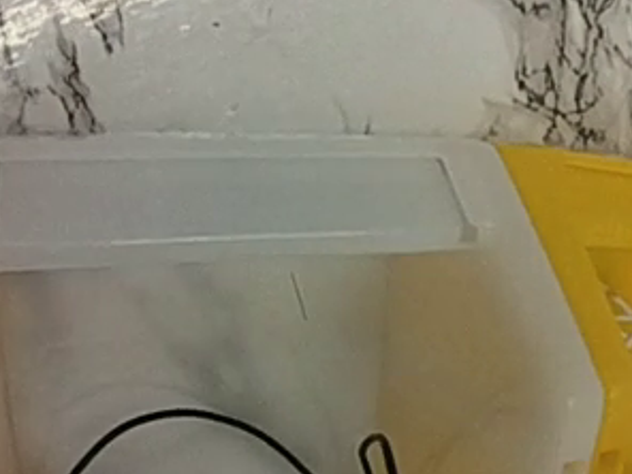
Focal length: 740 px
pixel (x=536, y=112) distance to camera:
7.8 inches
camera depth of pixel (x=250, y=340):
7.2 inches
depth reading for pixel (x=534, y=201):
6.0 inches
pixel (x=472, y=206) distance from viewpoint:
5.8 inches
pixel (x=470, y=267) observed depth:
5.9 inches
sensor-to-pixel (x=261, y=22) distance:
6.6 inches
